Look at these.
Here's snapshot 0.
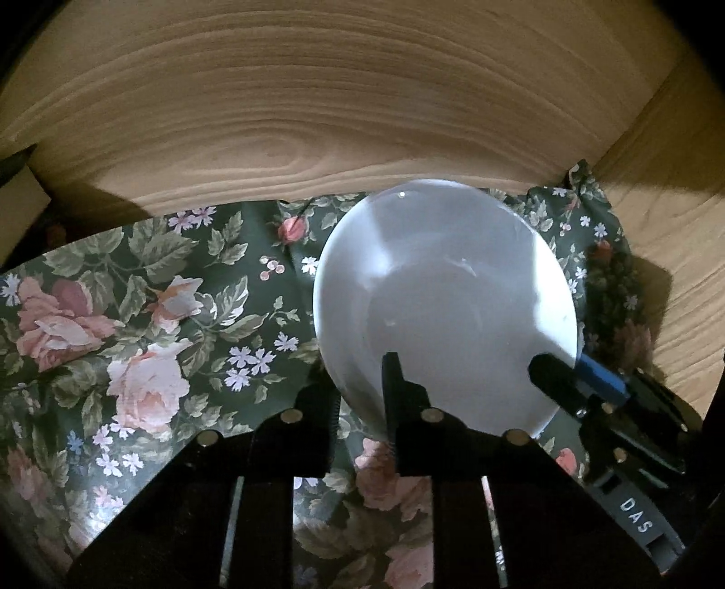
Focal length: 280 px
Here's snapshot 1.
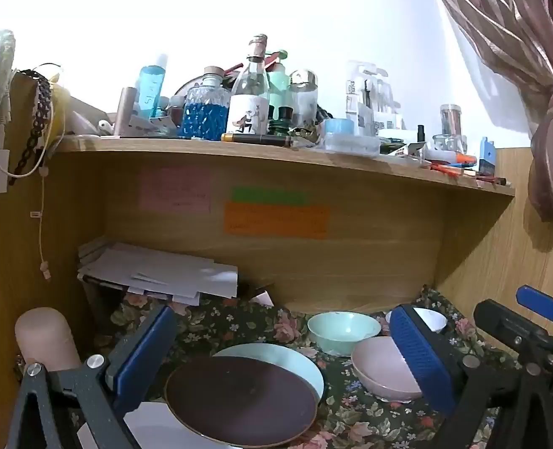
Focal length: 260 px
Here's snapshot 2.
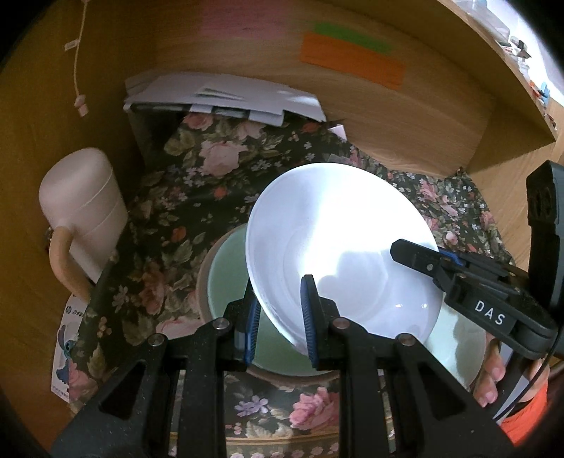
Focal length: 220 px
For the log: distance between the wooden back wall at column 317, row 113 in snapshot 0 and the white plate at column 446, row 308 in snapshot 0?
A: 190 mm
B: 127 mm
B
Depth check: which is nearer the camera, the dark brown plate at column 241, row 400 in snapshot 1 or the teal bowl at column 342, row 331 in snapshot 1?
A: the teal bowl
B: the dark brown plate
B
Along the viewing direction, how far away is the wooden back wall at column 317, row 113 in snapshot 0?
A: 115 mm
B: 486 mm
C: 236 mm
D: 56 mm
A
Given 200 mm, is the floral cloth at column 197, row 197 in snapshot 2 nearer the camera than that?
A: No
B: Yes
A
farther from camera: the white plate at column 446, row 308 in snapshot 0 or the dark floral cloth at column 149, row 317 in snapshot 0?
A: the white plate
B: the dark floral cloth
A
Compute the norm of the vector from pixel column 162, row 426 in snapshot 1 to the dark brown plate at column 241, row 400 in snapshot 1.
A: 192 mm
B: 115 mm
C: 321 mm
B
